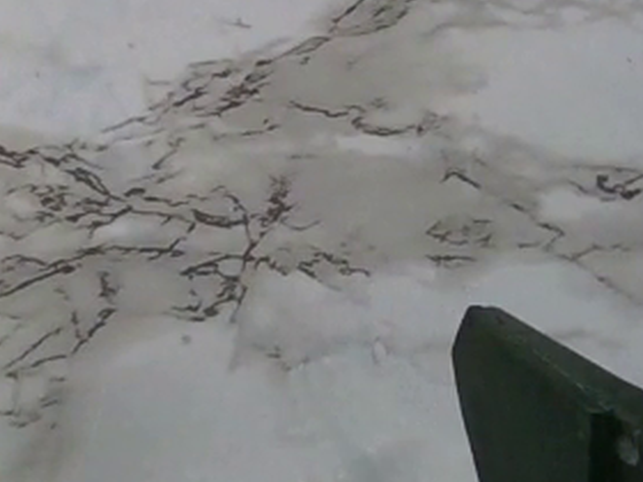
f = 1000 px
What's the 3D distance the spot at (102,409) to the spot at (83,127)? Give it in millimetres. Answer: About 65 mm
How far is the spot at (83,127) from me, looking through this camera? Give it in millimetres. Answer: About 221 mm
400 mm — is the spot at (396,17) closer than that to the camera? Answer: Yes
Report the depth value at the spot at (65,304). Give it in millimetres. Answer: About 204 mm
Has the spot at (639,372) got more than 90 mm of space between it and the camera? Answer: Yes
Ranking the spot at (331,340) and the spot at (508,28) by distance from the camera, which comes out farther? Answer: The spot at (508,28)
